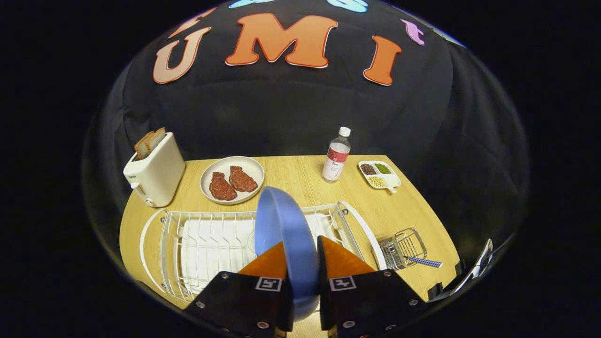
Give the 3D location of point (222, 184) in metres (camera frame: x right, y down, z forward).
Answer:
(-0.239, 0.029, 0.398)

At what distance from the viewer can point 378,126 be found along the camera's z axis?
62.0 centimetres

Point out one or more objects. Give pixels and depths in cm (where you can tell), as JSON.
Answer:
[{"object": "wooden table", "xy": [300, 176], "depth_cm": 49.3}, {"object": "rack", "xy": [188, 244], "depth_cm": 23.9}, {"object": "pale dish", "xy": [232, 180], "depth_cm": 41.8}, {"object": "toaster", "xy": [155, 171]}, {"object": "spoon", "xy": [425, 262]}, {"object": "small wire basket", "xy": [404, 248]}]

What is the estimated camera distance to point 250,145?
0.593 m

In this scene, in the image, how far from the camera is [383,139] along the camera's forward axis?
2.220 ft

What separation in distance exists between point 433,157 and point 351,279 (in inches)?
38.71

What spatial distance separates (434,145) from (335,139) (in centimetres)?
71.9

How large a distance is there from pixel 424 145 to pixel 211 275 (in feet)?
3.816

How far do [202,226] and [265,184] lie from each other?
23.1 centimetres

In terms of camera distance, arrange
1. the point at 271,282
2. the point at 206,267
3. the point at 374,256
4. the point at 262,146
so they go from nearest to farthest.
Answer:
the point at 271,282 < the point at 206,267 < the point at 374,256 < the point at 262,146

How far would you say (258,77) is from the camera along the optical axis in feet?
1.309

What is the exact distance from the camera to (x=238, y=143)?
22.67 inches

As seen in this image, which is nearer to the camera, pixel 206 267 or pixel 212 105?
pixel 206 267

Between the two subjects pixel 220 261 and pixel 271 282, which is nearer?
pixel 271 282

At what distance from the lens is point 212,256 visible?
0.238 meters

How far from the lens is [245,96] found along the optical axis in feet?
1.458

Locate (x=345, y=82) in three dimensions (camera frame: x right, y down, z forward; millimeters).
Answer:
(148, -392, 456)

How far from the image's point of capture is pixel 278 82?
0.427m
